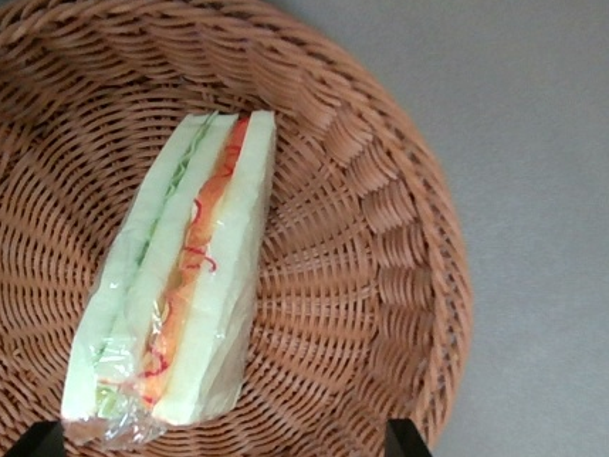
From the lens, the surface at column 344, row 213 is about 0.28m away.
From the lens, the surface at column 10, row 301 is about 0.30m away.
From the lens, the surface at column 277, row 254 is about 0.29m away.
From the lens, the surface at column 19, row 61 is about 0.25m away.
